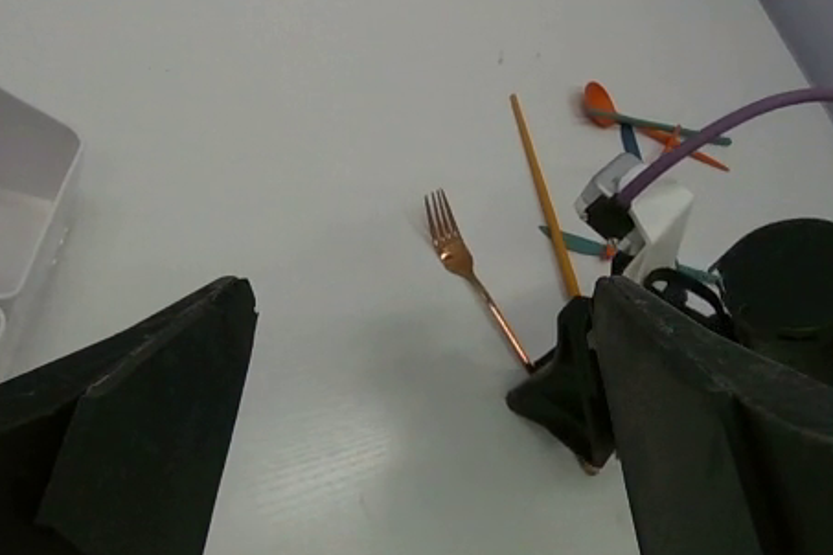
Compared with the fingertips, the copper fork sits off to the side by 7 mm right.
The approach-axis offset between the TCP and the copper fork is 210 mm.
